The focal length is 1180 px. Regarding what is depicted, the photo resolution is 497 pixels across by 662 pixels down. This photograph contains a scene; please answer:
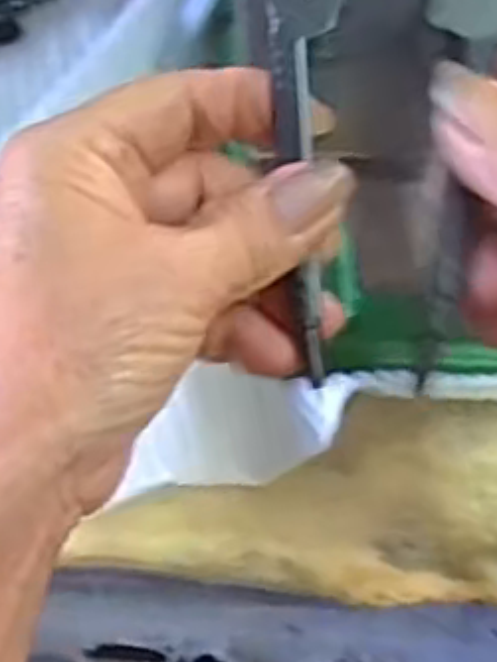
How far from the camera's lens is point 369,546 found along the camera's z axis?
36.3 centimetres

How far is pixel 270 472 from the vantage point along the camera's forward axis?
372 millimetres

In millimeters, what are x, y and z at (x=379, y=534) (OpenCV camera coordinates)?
(39, 62, 367)

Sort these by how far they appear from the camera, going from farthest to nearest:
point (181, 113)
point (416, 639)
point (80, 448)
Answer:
point (416, 639) → point (181, 113) → point (80, 448)

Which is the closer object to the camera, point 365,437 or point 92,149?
point 92,149

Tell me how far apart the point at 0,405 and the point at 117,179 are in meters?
0.059

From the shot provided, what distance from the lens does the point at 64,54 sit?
1.522 ft

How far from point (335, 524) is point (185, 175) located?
0.446 ft

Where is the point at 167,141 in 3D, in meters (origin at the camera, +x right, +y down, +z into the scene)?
(-0.019, -0.044, 0.271)

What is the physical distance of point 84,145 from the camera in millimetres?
256

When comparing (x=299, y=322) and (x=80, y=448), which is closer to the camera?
(x=80, y=448)

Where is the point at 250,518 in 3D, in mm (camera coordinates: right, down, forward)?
(0, 57, 366)

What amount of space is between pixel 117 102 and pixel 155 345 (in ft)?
0.193

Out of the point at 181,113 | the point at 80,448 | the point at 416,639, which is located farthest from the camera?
the point at 416,639

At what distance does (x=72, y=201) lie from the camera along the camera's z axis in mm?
249

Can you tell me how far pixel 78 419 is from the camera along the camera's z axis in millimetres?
233

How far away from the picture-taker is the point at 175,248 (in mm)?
248

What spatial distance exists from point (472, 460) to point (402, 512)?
31 millimetres

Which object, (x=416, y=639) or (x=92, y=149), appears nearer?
(x=92, y=149)

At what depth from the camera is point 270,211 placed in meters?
0.269

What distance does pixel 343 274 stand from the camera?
1.253 feet

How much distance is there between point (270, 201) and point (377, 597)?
13.8cm
